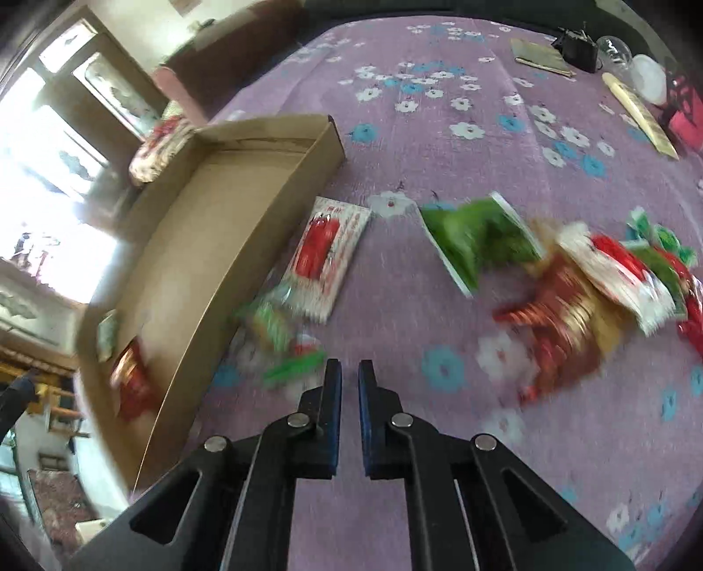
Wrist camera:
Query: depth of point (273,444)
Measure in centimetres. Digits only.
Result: 6.4
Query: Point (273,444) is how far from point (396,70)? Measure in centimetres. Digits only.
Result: 34.4
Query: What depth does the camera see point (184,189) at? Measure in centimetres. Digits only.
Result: 24.6
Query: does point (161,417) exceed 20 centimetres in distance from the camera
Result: No
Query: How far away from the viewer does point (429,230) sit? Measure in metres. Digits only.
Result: 0.114
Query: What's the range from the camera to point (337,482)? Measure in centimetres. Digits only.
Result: 11.1
